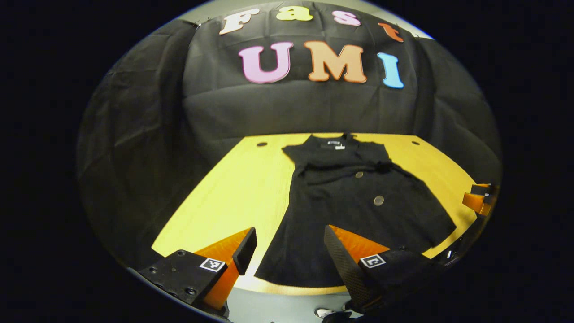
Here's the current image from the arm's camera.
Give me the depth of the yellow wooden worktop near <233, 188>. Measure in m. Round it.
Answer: 0.34 m.
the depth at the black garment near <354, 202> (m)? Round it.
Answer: I'd say 0.25 m.
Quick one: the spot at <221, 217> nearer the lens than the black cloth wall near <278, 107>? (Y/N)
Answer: Y
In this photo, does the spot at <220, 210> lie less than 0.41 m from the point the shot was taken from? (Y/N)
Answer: Y
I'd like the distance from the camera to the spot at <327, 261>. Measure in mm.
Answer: Looks like 150 mm.
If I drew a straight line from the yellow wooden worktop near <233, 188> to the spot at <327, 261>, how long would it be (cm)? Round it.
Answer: Looks like 28 cm.
